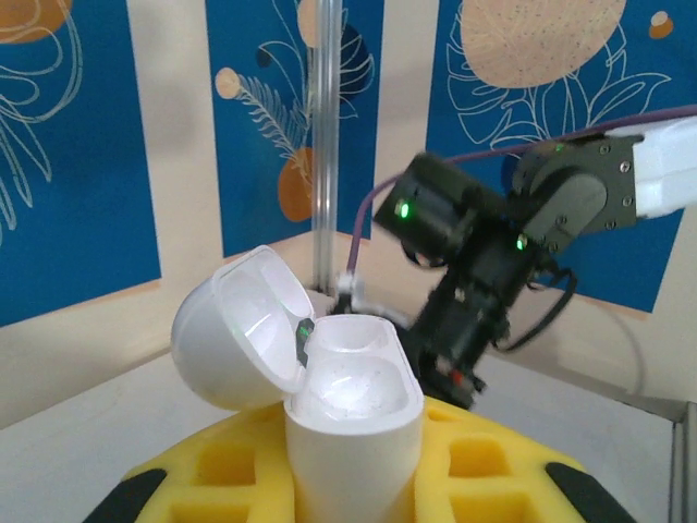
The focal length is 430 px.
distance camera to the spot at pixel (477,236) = 321 millimetres
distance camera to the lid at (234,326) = 62 millimetres
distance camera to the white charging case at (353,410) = 62 millimetres
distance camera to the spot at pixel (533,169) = 293 millimetres
